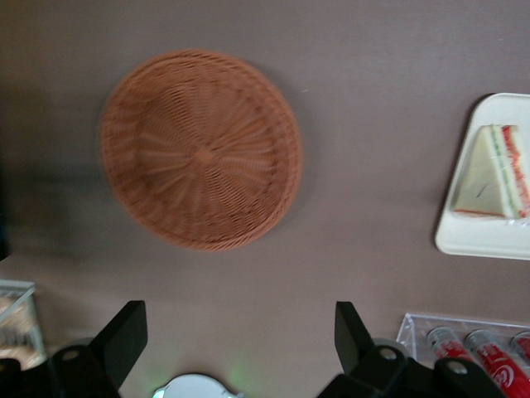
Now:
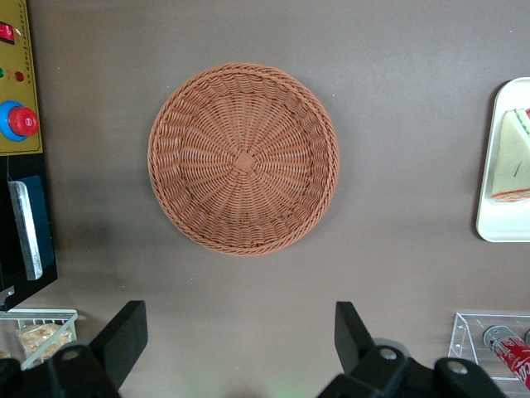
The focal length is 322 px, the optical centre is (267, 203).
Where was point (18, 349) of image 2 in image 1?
out of view
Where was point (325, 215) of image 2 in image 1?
[285, 215]
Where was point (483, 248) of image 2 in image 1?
[439, 257]
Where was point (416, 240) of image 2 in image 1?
[376, 244]
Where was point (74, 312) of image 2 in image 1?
[32, 285]
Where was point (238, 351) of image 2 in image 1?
[194, 333]
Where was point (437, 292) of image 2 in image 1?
[390, 294]
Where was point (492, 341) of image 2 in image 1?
[434, 342]
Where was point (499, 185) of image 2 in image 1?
[463, 202]
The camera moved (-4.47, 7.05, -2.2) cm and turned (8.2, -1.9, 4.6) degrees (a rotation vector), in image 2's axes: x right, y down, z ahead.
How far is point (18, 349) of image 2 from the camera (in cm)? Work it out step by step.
Same point in image 1: out of view, so can't triangulate
Estimated depth ≈ 63.7 cm
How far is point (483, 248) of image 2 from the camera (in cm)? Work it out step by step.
Same point in image 1: (439, 257)
Lens distortion: small
With the camera's turn undone = (439, 257) rotated by (-8.2, 1.9, -4.6) degrees = (465, 292)
Parallax in y = 292 - 248 = 44 px
Pixels from centre = 292 - 203 = 89 px
Depth = (focal length * move down - pixels from centre * move ahead) / parallax = (322 * 7.05 - 89 * (-2.2)) / 44 = (2270.1 - (-195.8)) / 44 = 2465.9 / 44 = 56.0 cm
